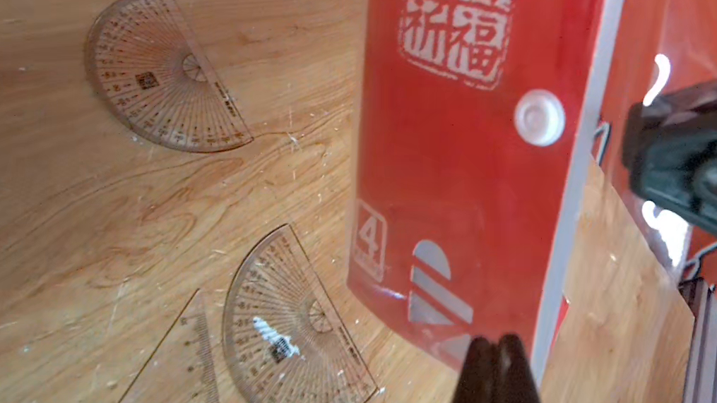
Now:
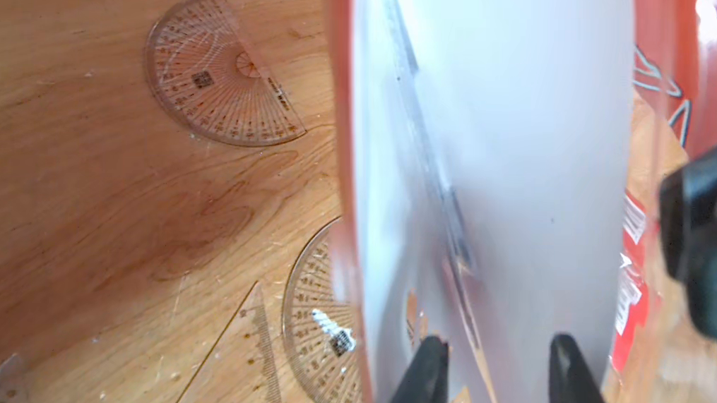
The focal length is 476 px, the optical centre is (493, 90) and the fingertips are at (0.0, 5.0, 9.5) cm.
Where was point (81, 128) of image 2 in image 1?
[14, 126]
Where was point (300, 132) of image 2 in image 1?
[246, 139]
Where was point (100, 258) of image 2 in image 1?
[33, 264]
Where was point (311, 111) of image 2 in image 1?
[258, 118]
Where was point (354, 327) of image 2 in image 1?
[294, 334]
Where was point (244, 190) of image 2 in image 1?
[188, 197]
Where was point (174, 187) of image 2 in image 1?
[115, 191]
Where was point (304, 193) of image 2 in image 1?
[248, 201]
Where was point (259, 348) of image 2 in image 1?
[199, 355]
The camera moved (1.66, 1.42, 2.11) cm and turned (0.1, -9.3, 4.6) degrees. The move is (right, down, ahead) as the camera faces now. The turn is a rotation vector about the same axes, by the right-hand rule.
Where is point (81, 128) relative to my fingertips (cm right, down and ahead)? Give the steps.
Same point in image 1: (14, 126)
Lens distortion: small
With the camera's turn undone = (14, 126) rotated by (-0.1, 9.3, -4.6) degrees = (152, 153)
Disparity in x = 152 − 81 = 71 px
Pixels from centre = 152 − 493 = -341 px
Depth = (focal length × move right − pixels from centre × move ahead) / disparity = (476 × 1.66 − (-341) × 2.11) / 71 = (790.16 − (-719.51)) / 71 = 1509.67 / 71 = 21.3 cm
Right of the camera = (x − centre x) × depth / focal length = (81 − 493) × 21.3 / 476 = -18.4 cm
Down from the camera = (y − centre y) × depth / focal length = (128 − 90) × 21.3 / 476 = 1.7 cm
Offset = (right, down, depth) − fingertips = (-18.4, 1.7, 21.3) − (0.0, 5.0, 9.5) = (-18.4, -3.3, 11.8) cm
Between the fingers? no
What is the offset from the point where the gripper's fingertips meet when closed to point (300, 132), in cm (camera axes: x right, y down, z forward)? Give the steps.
Same point in image 1: (246, 139)
Lens distortion: small
With the camera's turn undone = (246, 139) rotated by (-0.1, 9.3, -4.6) degrees = (341, 152)
Disparity in x = 341 − 300 = 41 px
Pixels from centre = 341 − 493 = -152 px
Depth = (focal length × move right − pixels from centre × move ahead) / disparity = (476 × 1.66 − (-152) × 2.11) / 41 = (790.16 − (-320.72)) / 41 = 1110.88 / 41 = 27.1 cm
Right of the camera ≈ -11.0 cm
Down from the camera ≈ 2.2 cm
Offset = (right, down, depth) − fingertips = (-11.0, 2.2, 27.1) − (0.0, 5.0, 9.5) = (-11.0, -2.8, 17.6) cm
Between the fingers? no
